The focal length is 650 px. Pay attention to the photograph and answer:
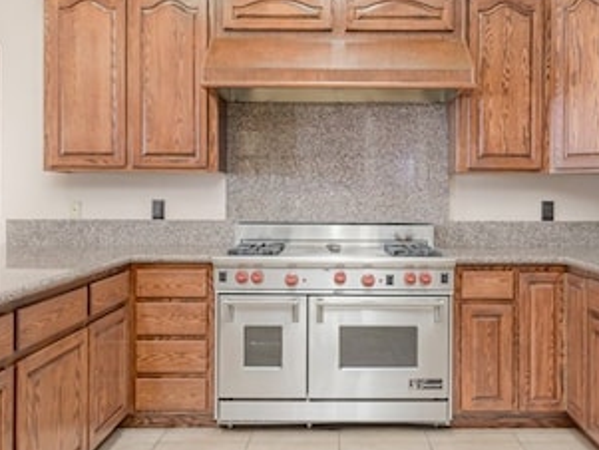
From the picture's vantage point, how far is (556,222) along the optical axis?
3785mm

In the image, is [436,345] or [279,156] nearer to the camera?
[436,345]

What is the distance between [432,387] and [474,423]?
309 mm

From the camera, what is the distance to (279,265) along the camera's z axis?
3247mm

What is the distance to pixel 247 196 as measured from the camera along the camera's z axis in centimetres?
383

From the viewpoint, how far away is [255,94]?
3.61m

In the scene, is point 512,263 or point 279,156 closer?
point 512,263

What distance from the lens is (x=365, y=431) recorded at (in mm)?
3284

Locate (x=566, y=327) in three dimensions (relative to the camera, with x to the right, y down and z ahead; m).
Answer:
(1.34, 0.51, 3.19)

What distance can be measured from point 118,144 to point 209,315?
3.41 feet

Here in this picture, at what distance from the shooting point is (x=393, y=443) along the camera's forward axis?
123 inches

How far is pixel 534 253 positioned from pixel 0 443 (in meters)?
2.57

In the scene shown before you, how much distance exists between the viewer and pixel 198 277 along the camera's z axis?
3.33 meters

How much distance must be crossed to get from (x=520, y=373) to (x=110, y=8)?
9.36 ft

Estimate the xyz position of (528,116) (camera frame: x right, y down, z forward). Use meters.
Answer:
(1.24, -0.59, 3.42)

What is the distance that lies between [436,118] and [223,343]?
1.75 m

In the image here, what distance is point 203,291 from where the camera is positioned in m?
3.33

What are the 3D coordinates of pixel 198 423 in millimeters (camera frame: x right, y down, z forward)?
(-506, 1002, 3376)

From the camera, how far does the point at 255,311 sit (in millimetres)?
3274

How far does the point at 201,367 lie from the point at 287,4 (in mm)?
1925
